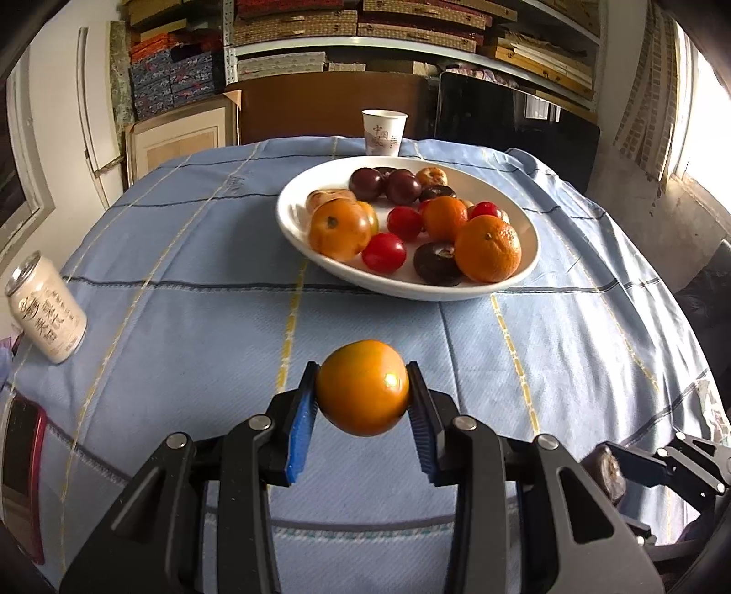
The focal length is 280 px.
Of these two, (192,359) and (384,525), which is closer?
(384,525)

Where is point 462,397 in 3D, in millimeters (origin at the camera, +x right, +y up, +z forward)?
(62, -59, 159)

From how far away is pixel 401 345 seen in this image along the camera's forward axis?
0.184m

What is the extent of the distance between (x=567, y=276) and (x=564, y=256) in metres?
0.046

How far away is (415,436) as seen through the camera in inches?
3.72

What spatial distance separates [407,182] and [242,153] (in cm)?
37.4

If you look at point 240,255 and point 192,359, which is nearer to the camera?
point 192,359

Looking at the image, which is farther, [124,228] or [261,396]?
[124,228]

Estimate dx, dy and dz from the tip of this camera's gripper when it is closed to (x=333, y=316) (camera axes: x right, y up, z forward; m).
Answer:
(-0.019, 0.024, 0.068)

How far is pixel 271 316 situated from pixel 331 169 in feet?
0.677

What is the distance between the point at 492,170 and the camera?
45.8cm

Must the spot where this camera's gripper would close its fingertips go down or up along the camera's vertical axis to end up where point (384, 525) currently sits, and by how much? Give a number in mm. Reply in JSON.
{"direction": "down", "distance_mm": 77}

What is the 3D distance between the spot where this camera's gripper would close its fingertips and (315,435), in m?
0.047

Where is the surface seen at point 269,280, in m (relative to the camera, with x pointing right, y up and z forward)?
(-0.075, 0.017, 0.221)

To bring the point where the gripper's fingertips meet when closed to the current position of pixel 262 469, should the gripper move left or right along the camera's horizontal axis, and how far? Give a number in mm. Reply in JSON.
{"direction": "left", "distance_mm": 27}

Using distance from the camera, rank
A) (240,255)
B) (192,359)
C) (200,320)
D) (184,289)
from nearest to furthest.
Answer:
1. (192,359)
2. (200,320)
3. (184,289)
4. (240,255)

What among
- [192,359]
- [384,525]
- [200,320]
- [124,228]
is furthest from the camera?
[124,228]

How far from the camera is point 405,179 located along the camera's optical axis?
0.908ft

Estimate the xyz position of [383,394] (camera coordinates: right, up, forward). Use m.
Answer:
(0.008, -0.033, 0.096)

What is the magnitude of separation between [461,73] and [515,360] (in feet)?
4.518

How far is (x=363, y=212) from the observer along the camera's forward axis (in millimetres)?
187

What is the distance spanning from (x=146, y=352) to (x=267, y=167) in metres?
0.351

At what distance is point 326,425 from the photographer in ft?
0.478

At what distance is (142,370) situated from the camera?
0.155 meters

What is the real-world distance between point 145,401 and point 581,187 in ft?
6.012

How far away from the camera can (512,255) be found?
0.536 feet

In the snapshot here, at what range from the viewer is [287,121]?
103.0 cm
